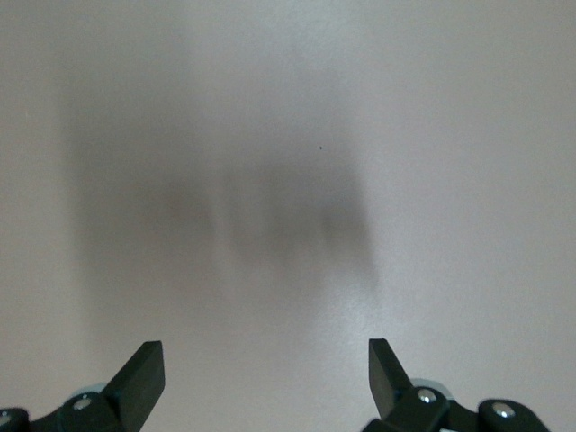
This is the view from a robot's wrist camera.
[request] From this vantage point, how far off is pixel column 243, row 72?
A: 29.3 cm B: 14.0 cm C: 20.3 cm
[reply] A
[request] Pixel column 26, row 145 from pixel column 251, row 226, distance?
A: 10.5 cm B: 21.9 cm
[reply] B
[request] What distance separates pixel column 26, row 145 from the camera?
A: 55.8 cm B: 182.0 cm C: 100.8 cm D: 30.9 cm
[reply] D
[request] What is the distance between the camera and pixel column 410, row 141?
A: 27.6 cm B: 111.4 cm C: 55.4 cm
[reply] A
